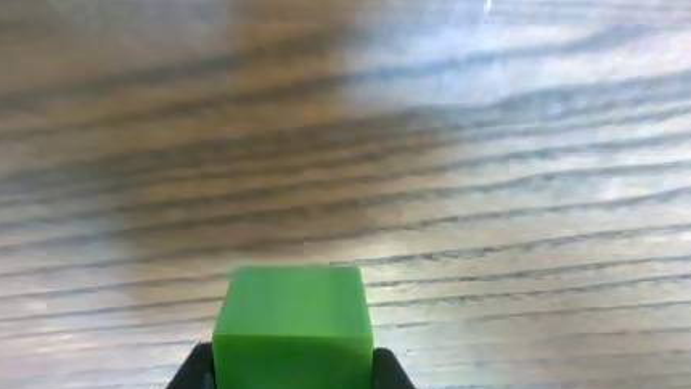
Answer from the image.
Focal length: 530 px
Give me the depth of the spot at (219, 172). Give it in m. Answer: 0.147 meters
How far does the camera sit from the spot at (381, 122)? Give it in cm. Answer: 14.8 centimeters
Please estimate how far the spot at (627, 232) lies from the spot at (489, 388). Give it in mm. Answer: 64 millimeters
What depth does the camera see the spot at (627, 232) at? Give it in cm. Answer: 16.3 centimeters
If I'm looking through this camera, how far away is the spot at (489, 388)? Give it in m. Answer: 0.173 meters
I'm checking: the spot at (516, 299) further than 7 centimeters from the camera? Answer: yep
